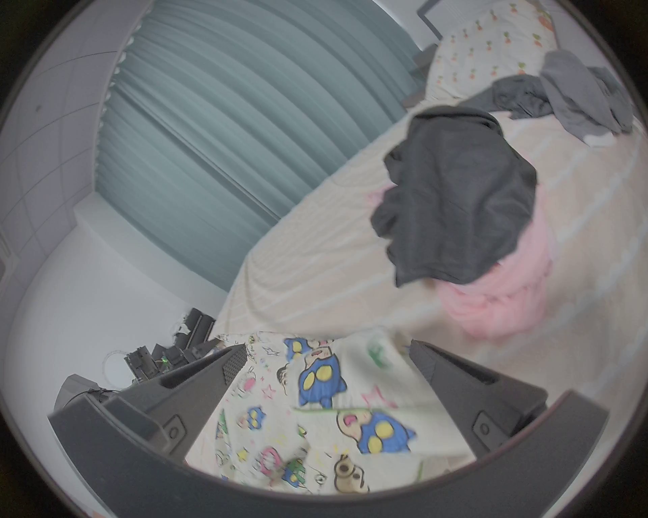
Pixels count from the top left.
i need the depth for point 226,246

70.5 inches

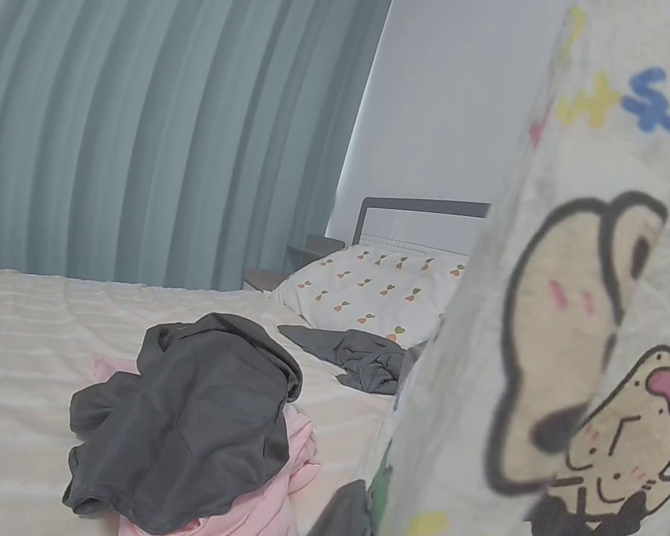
i need the depth for point 420,206

42.0 inches

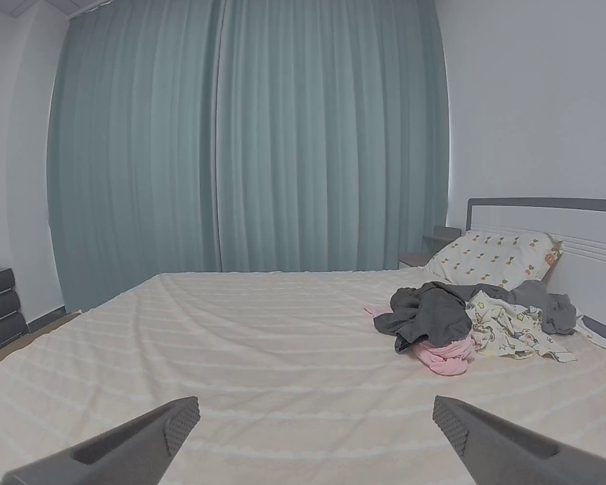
i need the depth for point 319,230

67.8 inches

